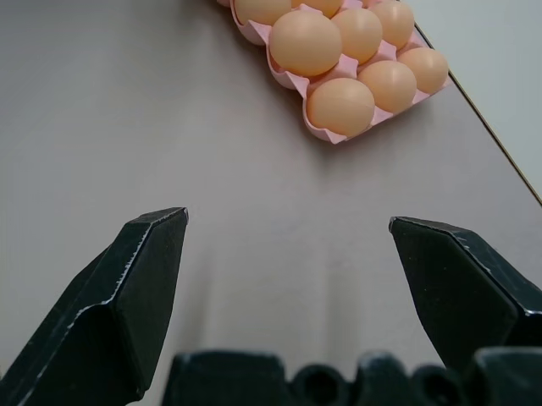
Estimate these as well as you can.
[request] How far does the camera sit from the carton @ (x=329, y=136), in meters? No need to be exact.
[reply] 0.21 meters
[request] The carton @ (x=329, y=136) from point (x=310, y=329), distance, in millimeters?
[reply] 115 millimeters
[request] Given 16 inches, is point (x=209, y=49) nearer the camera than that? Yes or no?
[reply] yes
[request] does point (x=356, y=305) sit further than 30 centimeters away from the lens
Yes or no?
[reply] no
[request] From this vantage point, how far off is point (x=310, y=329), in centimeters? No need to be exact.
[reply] 18 centimeters
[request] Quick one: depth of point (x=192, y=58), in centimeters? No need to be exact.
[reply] 24 centimeters
